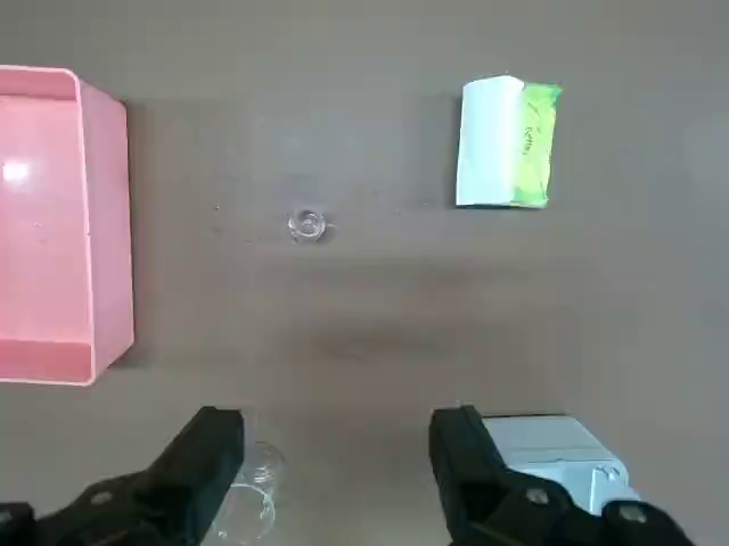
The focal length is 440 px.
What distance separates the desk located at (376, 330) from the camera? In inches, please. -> I'd estimate 22.3 in.
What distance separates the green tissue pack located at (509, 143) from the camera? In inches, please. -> I'd estimate 17.9 in.
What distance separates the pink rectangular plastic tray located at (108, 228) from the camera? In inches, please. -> I'd estimate 19.0 in.
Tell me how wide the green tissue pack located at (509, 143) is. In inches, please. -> I'd estimate 4.0 in.
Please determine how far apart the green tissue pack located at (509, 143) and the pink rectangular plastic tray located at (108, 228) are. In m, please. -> Close to 0.441 m.
